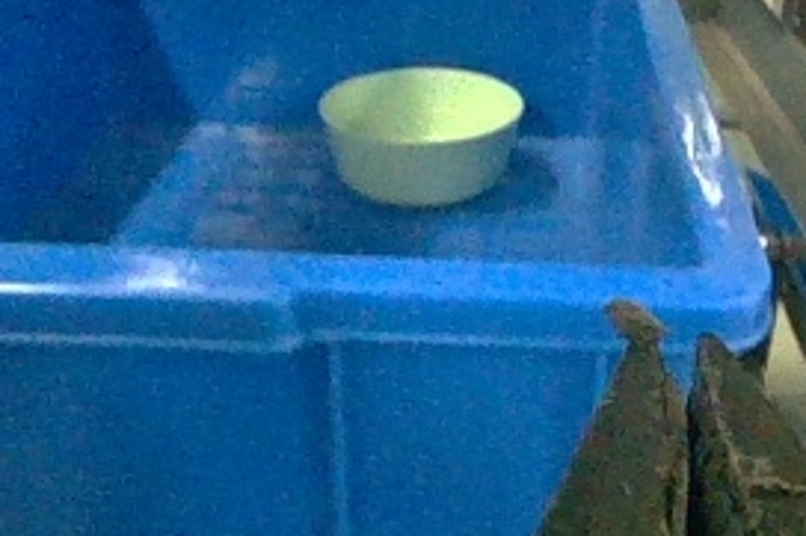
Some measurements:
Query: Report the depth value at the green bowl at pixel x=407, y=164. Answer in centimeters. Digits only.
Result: 65.3
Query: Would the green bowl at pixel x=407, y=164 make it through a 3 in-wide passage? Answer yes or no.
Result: no
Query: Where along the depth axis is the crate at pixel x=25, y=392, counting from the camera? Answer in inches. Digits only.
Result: 11.7
